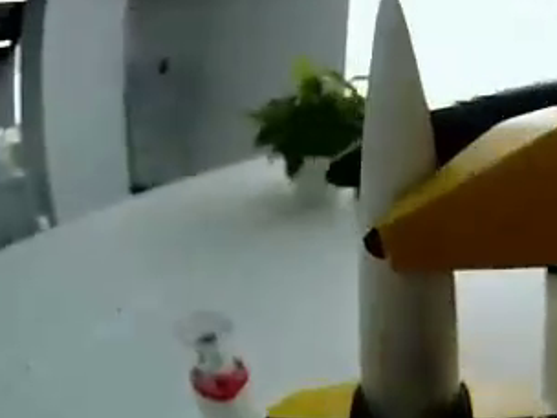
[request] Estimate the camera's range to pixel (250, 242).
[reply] around 0.81 m
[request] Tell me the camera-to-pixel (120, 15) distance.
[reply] around 2.41 m
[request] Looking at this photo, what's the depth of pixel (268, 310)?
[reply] around 0.57 m
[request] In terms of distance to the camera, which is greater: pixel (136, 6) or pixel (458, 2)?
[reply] pixel (136, 6)
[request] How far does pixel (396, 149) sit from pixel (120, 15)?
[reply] around 2.97 m
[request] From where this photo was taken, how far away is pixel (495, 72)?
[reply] around 1.79 m
